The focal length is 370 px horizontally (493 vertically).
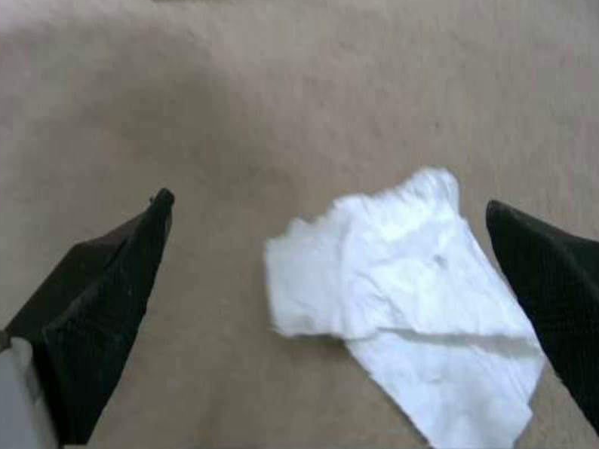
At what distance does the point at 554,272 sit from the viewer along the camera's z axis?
9.1 centimetres

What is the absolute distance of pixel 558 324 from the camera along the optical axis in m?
0.09

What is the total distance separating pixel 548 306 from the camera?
0.09 meters

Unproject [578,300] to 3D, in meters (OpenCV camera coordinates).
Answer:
(0.063, 0.013, 0.083)

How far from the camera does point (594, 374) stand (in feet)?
0.26

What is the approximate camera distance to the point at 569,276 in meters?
0.09

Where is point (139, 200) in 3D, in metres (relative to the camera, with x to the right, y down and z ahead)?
(-0.111, -0.012, 0.256)

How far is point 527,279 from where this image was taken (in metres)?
0.10

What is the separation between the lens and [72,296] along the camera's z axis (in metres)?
0.08

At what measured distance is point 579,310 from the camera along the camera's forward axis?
0.271 feet

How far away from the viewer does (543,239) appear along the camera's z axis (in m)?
0.10
